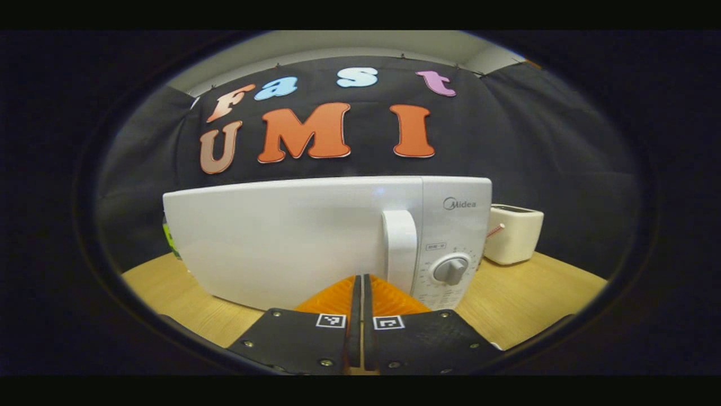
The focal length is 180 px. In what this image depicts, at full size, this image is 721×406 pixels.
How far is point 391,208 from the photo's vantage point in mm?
136

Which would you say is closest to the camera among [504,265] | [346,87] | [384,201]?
[384,201]

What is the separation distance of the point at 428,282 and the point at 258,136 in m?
0.802

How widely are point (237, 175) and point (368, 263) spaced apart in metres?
0.780

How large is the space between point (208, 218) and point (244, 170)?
643 mm

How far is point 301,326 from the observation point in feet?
0.211

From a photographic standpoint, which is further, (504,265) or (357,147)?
(357,147)

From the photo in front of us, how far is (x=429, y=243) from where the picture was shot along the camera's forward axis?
14.1cm

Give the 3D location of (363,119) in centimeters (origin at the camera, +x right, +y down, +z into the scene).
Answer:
(0.7, -32.2, 52.4)

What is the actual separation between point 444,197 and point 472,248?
0.066m

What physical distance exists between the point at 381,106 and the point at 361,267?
0.564 m

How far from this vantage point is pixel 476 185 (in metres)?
0.124

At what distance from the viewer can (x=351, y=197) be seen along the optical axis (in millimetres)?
131

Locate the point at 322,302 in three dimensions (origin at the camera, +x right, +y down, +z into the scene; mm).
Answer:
(-25, 68, 97)

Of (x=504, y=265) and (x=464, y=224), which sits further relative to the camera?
(x=504, y=265)

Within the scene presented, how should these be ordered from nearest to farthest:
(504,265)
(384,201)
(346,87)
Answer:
(384,201), (504,265), (346,87)

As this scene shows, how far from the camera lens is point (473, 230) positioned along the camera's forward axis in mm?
138

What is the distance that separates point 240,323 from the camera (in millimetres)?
152

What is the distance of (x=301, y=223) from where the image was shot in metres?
0.140

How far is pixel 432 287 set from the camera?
6.03 inches

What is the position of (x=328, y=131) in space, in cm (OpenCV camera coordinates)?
(-11.6, -29.8, 57.1)

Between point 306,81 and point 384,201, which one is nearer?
point 384,201

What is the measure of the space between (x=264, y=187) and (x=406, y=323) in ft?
0.463
